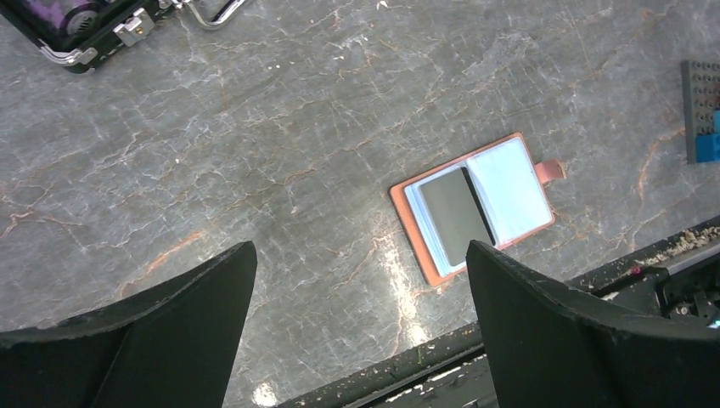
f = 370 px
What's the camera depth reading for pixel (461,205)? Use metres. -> 0.36 m
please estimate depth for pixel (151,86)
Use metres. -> 0.31 m
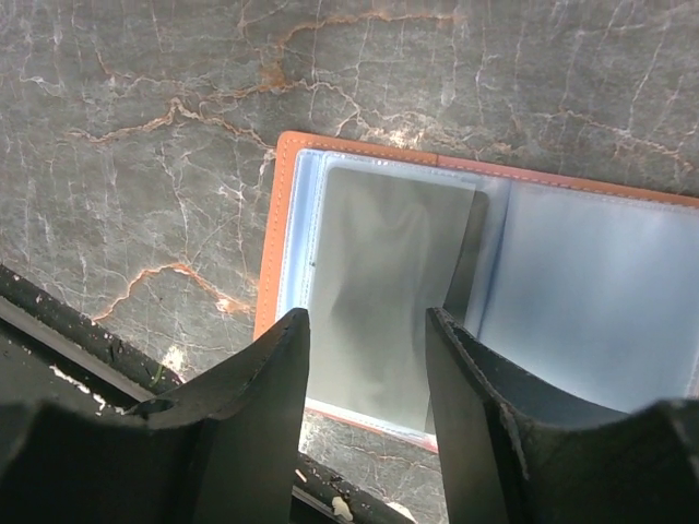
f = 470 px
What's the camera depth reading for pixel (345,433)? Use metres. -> 0.19 m
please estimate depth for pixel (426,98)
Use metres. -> 0.15 m
